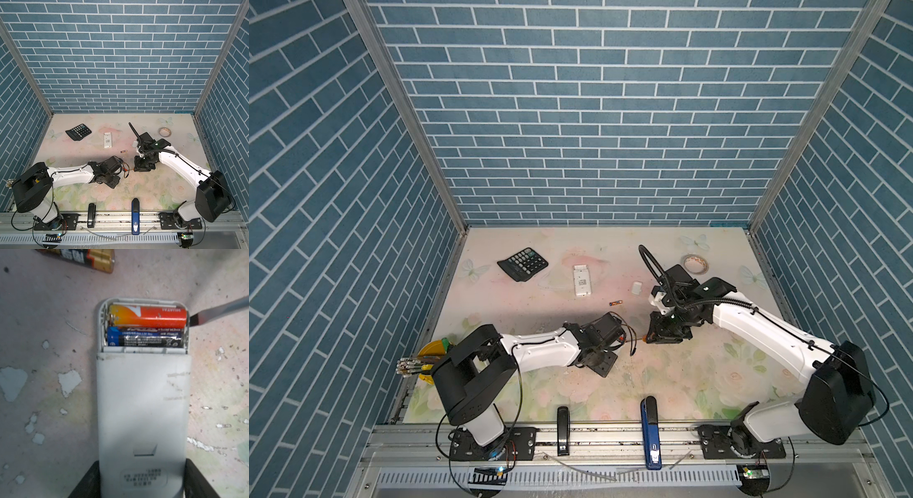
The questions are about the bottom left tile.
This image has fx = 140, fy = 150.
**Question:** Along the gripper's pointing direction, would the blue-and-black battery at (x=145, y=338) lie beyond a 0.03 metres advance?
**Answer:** No.

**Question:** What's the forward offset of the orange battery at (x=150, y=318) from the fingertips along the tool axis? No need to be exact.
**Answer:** 2 centimetres.

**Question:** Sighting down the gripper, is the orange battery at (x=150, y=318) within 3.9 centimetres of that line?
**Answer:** No.

